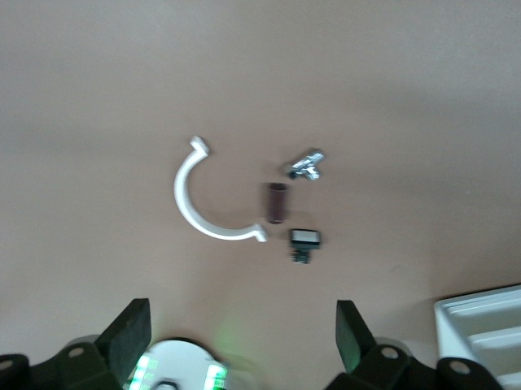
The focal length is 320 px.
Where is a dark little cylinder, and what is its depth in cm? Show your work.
Position in the image: (278, 190)
Opposite edges: (275, 223), (277, 183)
Span in the image = √((277 - 275)² + (223 - 183)²) = 40 px
Real span ≈ 6.6 cm
Distance = focal length × real span / span in the image = 320 × 6.6 / 40 = 52.8 cm
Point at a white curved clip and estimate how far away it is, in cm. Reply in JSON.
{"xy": [256, 231], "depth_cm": 52.5}
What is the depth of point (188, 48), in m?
0.429
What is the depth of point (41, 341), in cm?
69.9
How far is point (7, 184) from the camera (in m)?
0.533
